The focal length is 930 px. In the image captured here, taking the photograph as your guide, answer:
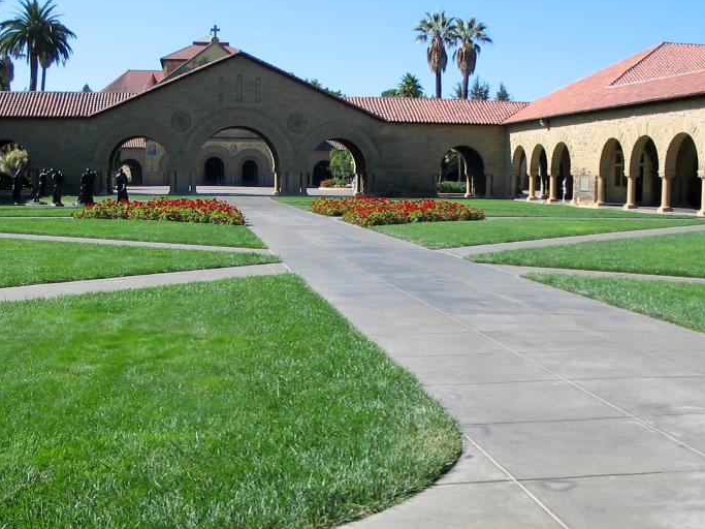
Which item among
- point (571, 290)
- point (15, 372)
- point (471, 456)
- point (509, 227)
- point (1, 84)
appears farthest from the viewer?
point (1, 84)

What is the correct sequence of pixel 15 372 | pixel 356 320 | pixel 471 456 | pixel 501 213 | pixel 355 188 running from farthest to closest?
pixel 355 188 → pixel 501 213 → pixel 356 320 → pixel 15 372 → pixel 471 456

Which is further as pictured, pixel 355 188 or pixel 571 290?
pixel 355 188

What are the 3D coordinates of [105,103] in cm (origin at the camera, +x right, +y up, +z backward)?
(-1387, 903, -5269)

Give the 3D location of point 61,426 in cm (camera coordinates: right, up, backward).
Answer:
(-179, -99, -575)

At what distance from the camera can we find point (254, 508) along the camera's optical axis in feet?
14.2

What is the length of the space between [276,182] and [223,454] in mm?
48678

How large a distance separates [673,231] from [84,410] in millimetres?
21622

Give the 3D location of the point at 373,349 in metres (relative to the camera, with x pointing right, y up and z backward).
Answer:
(0.18, -0.73, -8.03)

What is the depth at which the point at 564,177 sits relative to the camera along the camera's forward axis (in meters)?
53.3

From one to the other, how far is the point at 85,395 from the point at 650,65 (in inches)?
1666

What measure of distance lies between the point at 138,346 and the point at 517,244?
1323cm

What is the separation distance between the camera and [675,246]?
19689 mm

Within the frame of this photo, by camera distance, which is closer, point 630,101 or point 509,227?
point 509,227

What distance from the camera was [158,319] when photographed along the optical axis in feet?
31.6

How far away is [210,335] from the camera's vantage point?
28.8 ft

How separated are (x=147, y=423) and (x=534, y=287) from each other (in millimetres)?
7895

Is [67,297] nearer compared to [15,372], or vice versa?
[15,372]

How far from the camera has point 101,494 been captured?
4.55 metres

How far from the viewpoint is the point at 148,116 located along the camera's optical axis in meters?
51.5

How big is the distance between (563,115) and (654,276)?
106ft

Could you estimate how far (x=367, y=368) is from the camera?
728 centimetres

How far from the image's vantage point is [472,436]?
18.2 ft
